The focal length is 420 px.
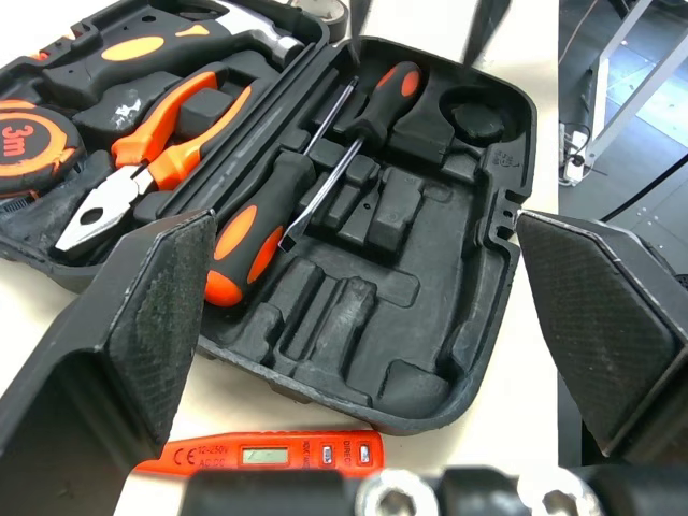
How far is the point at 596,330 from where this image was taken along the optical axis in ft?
0.231

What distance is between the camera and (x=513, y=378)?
7.90 inches

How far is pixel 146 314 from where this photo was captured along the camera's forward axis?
0.063 m

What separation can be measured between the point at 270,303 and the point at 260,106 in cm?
11.7

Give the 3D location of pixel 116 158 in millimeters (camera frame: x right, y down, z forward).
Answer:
(-121, -53, 221)

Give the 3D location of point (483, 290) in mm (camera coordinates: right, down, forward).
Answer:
(65, 15, 199)

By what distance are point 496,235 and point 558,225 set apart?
0.133m

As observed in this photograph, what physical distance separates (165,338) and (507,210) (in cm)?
19.8

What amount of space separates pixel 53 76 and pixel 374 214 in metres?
0.193

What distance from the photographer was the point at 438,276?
220mm

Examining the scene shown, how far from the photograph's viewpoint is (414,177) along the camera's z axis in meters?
0.240

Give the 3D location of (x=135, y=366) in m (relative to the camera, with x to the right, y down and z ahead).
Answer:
(-0.030, 0.016, 0.061)

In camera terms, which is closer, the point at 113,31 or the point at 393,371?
the point at 393,371

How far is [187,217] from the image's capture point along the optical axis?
86mm

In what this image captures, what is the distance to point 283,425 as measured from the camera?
17.9 centimetres

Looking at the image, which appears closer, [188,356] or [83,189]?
[188,356]

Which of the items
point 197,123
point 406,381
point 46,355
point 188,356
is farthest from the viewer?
point 197,123

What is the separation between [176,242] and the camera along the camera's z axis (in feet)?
0.247

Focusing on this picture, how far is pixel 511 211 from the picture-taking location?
0.225m

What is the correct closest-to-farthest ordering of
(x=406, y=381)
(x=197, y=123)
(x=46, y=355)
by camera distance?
(x=46, y=355)
(x=406, y=381)
(x=197, y=123)

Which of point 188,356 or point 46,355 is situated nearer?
point 46,355

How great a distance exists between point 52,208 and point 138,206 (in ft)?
0.136

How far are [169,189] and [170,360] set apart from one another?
161 mm
